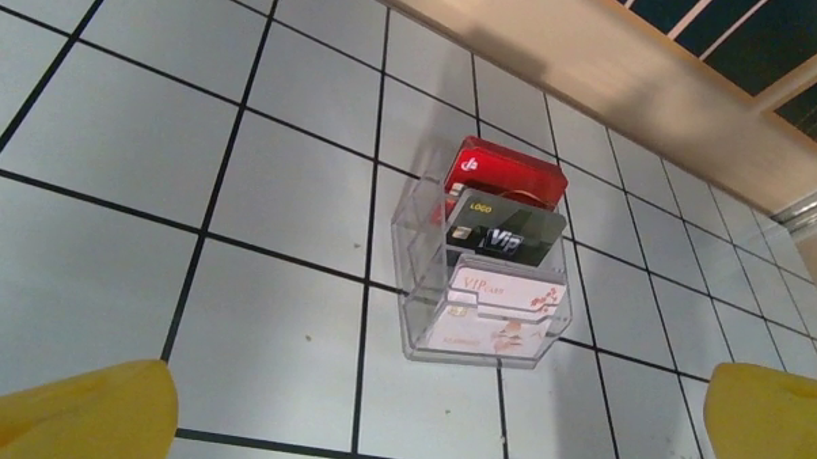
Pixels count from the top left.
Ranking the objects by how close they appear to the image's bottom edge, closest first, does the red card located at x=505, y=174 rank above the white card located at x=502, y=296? no
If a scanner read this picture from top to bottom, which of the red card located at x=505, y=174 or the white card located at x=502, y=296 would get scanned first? the red card
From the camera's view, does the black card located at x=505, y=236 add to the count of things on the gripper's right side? yes
